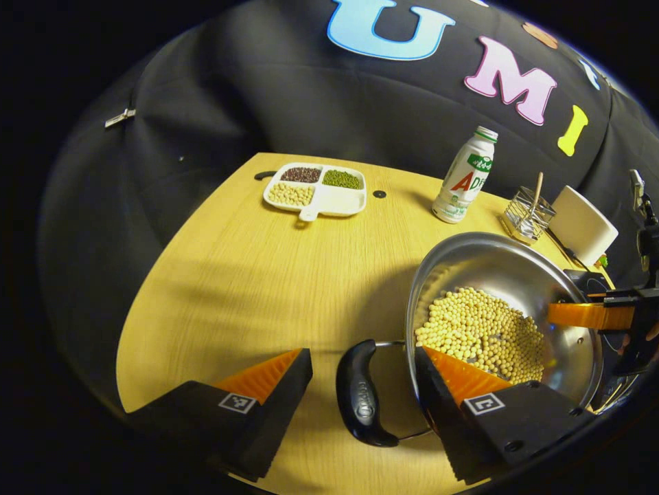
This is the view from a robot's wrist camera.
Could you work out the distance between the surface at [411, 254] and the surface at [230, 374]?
25.3 cm

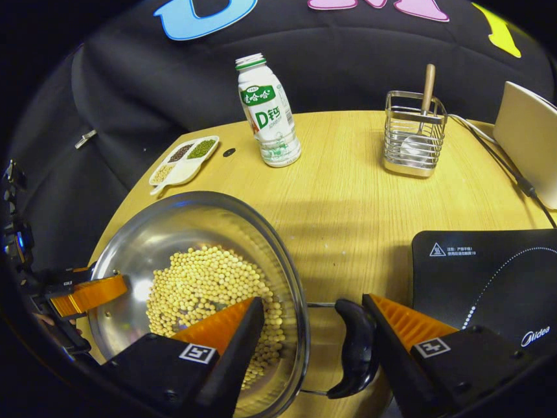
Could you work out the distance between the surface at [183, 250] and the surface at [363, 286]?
20.6 cm

